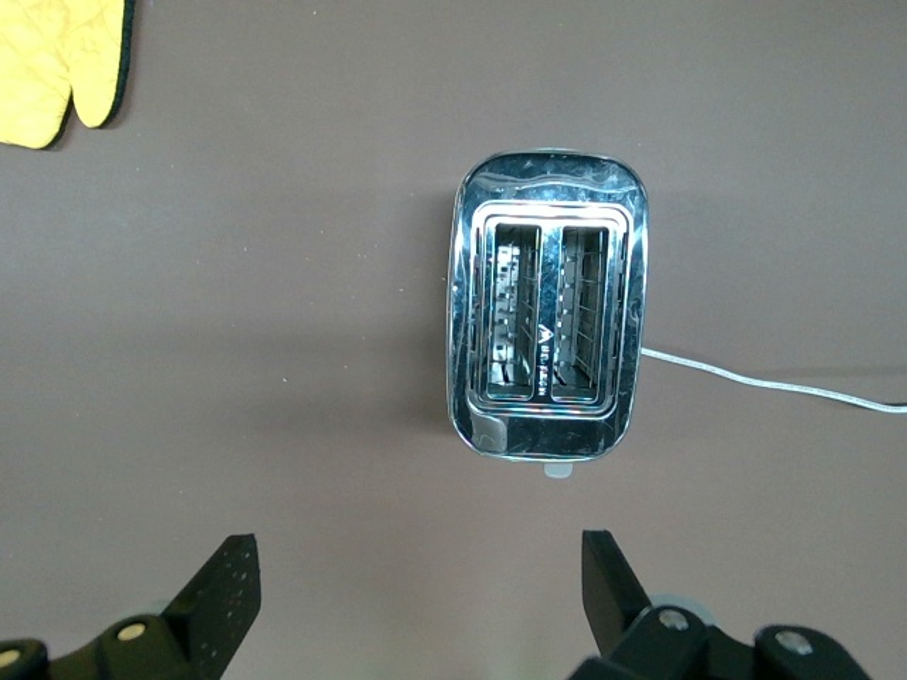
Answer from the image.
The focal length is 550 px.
Say the move that gets the fingers lined up with the toaster located at x=550, y=329.

right: 88 mm / up: 38 mm

The toaster located at x=550, y=329: how far in front of the fingers, along the direction the hand points?

about 280 mm

